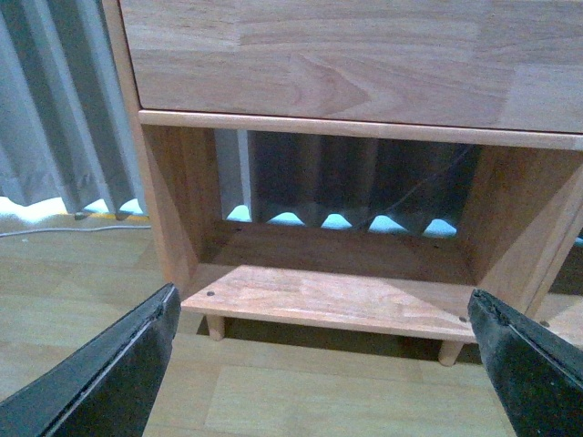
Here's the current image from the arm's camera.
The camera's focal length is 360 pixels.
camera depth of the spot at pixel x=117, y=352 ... 0.072m.
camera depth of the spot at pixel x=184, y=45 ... 0.374m.
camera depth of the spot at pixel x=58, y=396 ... 0.062m.
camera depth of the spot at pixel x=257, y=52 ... 0.369m.
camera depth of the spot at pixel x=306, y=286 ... 0.657m.
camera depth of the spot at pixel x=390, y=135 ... 0.399m.
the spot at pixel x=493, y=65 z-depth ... 0.349m.
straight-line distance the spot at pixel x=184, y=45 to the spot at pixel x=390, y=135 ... 0.237m.
